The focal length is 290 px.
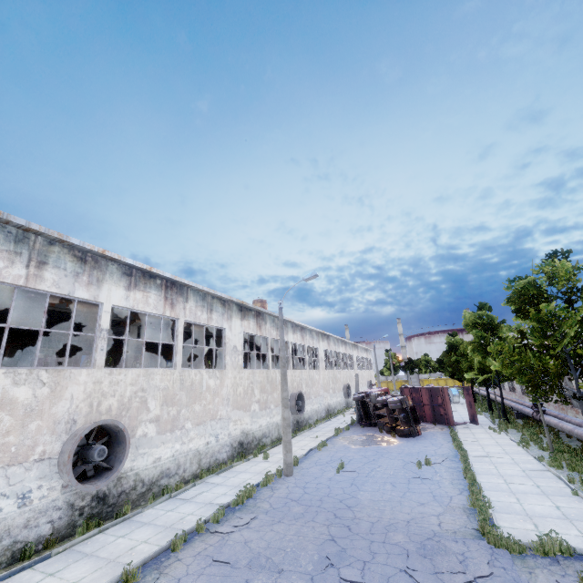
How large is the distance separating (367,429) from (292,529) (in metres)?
17.9

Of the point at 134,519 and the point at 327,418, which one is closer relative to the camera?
the point at 134,519

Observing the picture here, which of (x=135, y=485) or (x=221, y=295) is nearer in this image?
(x=135, y=485)

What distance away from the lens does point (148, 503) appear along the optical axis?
38.8ft

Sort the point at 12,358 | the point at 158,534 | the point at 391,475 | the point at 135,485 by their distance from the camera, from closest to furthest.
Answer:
the point at 158,534 < the point at 135,485 < the point at 391,475 < the point at 12,358

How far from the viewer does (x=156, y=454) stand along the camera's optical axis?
12961mm

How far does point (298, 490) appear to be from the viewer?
1245cm

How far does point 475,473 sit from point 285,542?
9.77 metres

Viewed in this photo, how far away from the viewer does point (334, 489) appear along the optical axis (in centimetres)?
1231

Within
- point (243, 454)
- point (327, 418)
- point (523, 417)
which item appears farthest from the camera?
point (327, 418)

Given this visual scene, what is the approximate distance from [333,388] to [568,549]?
31.1 meters

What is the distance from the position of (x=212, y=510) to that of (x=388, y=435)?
1554cm

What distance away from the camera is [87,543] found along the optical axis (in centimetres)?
918

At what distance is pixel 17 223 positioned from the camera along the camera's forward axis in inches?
371

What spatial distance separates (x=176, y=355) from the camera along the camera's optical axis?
49.3ft

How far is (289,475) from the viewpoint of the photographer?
1430cm

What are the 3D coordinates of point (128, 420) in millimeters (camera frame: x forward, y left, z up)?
(12086, 6742, -5344)

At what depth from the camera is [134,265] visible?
13180 mm

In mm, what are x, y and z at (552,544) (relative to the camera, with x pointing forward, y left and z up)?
(7242, -6484, -6280)

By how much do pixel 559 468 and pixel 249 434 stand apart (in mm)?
16218

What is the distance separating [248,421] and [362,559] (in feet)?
43.0

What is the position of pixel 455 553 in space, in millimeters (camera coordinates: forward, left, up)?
(7551, -4236, -6784)

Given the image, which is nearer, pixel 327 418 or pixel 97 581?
pixel 97 581
